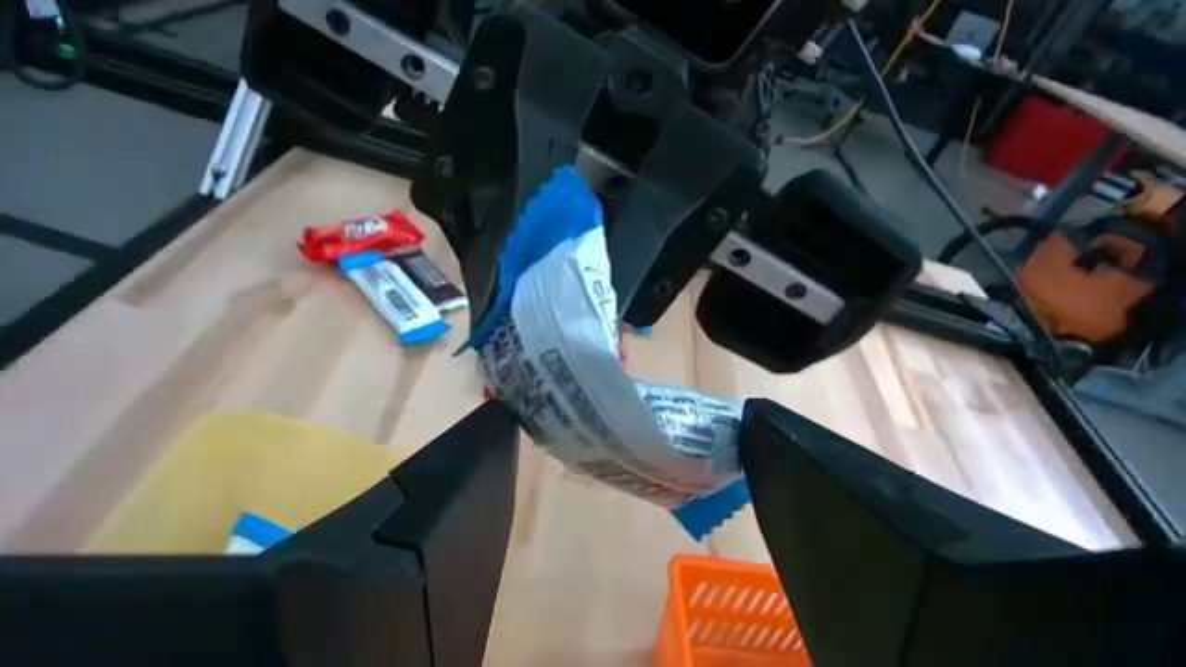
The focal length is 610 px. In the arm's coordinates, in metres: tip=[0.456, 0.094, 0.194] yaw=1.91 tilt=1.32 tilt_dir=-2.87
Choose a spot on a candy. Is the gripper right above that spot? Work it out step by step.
Candy: pixel (584, 371)
Where the gripper would land: (648, 434)
Offset right in the picture ≈ -0.017 m
Offset up in the picture ≈ -0.007 m, ignoring height (the point only appears above the landing spot because of the viewpoint)
Picture right, in the arm's axes = (cos(yaw), sin(yaw)) = (cos(1.91), sin(1.91)) = (-0.333, 0.943)
Picture up, in the arm's axes = (-sin(yaw), cos(yaw)) = (-0.943, -0.333)
Move = offset right × picture right + offset up × picture up = -0.017 × (-0.333, 0.943) + (-0.007) × (-0.943, -0.333) = (0.012, -0.014) m
New position = tip + move = (0.456, 0.094) + (0.012, -0.014) = (0.468, 0.080) m
Distance to move = √(0.012² + (-0.014)²) = 0.018 m
Lined up (within 0.02 m)? 0.018 < 0.02, so yes
